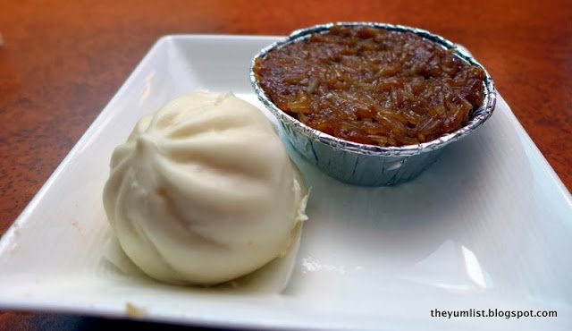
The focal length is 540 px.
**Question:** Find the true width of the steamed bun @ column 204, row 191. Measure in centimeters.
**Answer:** I'd estimate 5.5 centimeters.

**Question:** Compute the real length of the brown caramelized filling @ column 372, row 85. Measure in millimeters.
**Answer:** My estimate is 82 millimeters.

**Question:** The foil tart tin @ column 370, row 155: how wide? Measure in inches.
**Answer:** Around 2.8 inches, I'd say.

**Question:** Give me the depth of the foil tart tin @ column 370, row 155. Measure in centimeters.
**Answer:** It's about 17.4 centimeters away.

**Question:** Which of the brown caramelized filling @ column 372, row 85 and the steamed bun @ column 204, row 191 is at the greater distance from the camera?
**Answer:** I think the brown caramelized filling.

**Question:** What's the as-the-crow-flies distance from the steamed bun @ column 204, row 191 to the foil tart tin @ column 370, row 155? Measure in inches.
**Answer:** I'd say 2.3 inches.

